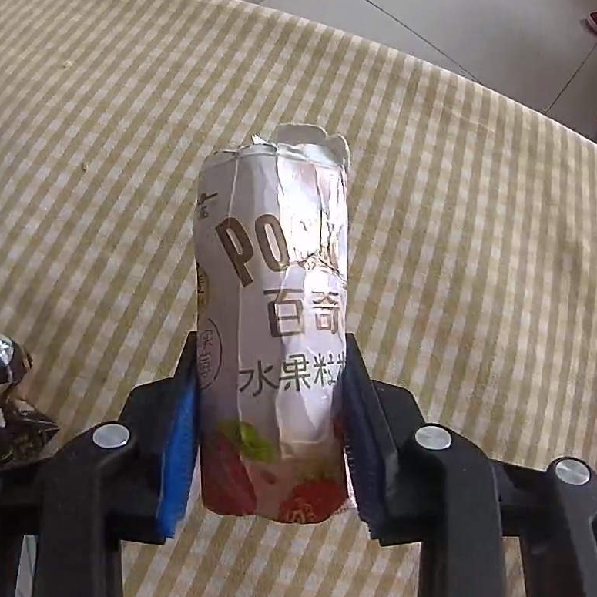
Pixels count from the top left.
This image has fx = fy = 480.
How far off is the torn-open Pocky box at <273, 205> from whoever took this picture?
10.6 cm.
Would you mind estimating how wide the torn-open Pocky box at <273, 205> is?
3.3 cm.
